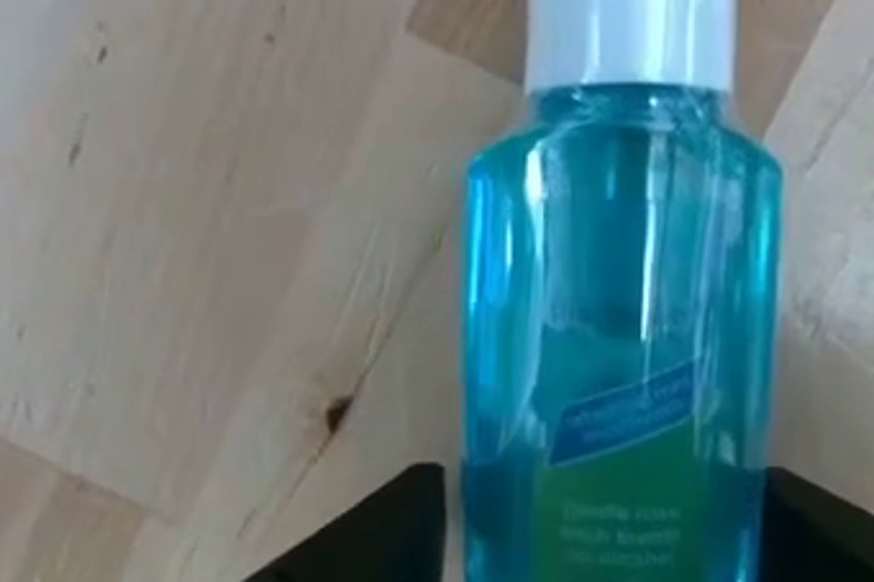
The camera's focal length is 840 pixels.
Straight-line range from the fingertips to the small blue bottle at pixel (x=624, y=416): 2.5 cm.
